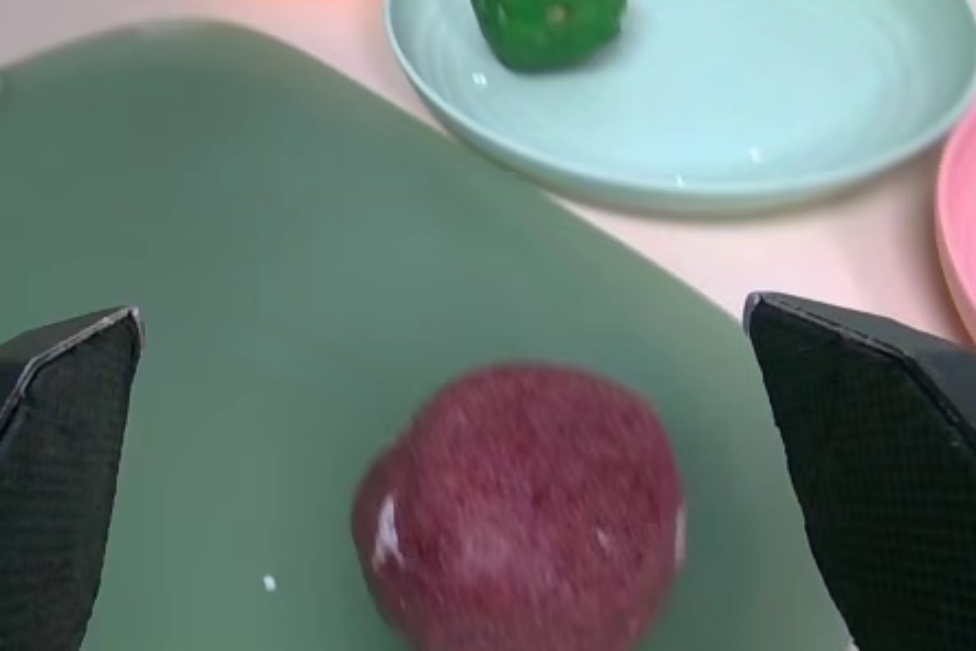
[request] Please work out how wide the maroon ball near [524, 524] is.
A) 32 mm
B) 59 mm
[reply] B) 59 mm
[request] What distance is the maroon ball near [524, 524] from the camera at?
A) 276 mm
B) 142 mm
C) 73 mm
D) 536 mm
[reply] B) 142 mm
